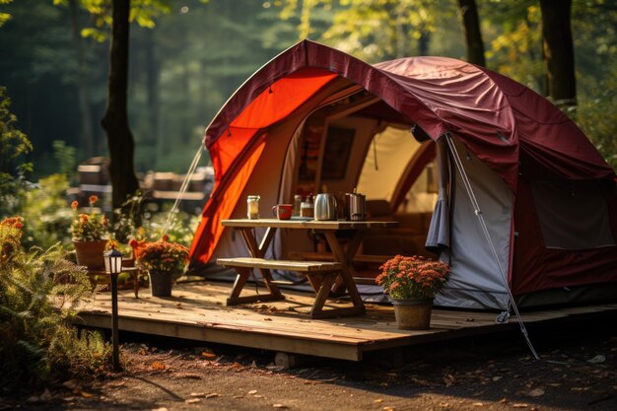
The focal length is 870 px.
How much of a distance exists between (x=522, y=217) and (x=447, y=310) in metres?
1.02

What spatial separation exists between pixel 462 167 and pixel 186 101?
119 ft

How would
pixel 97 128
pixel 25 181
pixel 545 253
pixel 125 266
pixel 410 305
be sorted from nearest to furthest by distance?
pixel 410 305, pixel 545 253, pixel 125 266, pixel 25 181, pixel 97 128

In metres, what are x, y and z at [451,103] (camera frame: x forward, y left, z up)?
(7.50, -1.24, 0.88)

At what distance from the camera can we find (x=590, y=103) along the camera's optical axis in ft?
38.4

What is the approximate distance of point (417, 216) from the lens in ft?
35.6

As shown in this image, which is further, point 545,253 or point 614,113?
point 614,113

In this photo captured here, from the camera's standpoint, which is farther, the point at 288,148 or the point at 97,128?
the point at 97,128

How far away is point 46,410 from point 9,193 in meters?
7.10

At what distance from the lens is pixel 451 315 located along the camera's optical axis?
6980 millimetres

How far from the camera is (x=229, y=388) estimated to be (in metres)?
5.52

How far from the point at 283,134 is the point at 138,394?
4.67 metres

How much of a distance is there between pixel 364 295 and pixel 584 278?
198 cm

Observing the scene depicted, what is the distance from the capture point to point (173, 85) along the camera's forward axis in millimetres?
42344

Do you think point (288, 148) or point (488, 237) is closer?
point (488, 237)

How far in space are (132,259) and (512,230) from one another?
3.92 meters

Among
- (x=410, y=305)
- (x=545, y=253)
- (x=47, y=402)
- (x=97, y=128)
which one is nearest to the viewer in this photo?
(x=47, y=402)

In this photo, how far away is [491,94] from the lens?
810cm

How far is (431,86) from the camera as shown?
7.97 meters

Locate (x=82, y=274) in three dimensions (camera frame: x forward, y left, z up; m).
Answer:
(6.32, 1.64, -0.50)

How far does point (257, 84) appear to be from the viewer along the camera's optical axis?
821 centimetres

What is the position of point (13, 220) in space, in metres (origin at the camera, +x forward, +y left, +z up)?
(7.75, 2.63, -0.13)

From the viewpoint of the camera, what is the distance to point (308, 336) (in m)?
5.85
